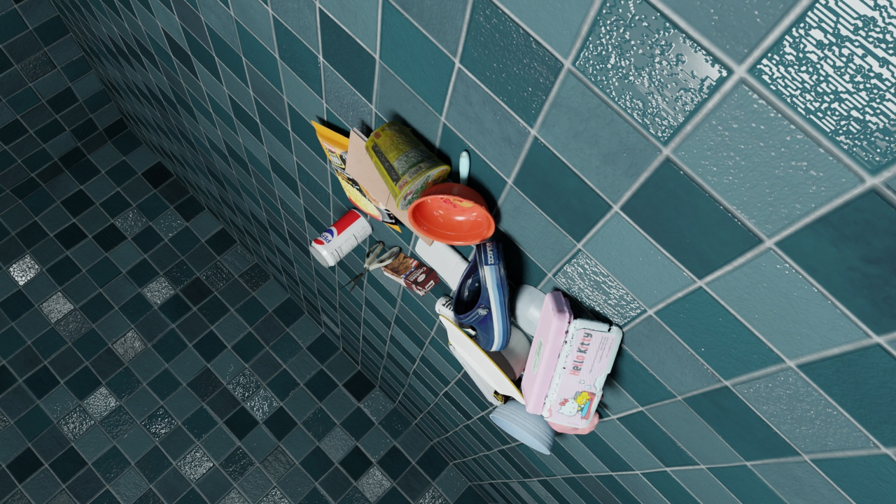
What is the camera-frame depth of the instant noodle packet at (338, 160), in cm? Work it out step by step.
Edge pixels: (311, 121), (400, 232)
Physical size across the view ≈ 27.3 cm
Size in pixels = √((400 - 311)² + (232 - 121)²) = 142 px
Focal length ≈ 640 px
Distance from the camera = focal length × physical size / size in pixels = 640 × 27.3 / 142 = 123.0 cm
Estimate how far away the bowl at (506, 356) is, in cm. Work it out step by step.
Edge pixels: (528, 337), (500, 368)
Physical size across the view ≈ 7.9 cm
Size in pixels = √((528 - 500)² + (368 - 337)²) = 42 px
Distance from the camera = focal length × physical size / size in pixels = 640 × 7.9 / 42 = 120.4 cm
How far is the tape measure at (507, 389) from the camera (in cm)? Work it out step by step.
Edge pixels: (489, 378), (524, 403)
Physical size across the view ≈ 9.2 cm
Size in pixels = √((524 - 489)² + (403 - 378)²) = 43 px
Distance from the camera = focal length × physical size / size in pixels = 640 × 9.2 / 43 = 136.9 cm
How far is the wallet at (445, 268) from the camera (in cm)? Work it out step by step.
Edge pixels: (418, 240), (459, 281)
Physical size across the view ≈ 10.8 cm
Size in pixels = √((459 - 418)² + (281 - 240)²) = 58 px
Distance from the camera = focal length × physical size / size in pixels = 640 × 10.8 / 58 = 119.2 cm
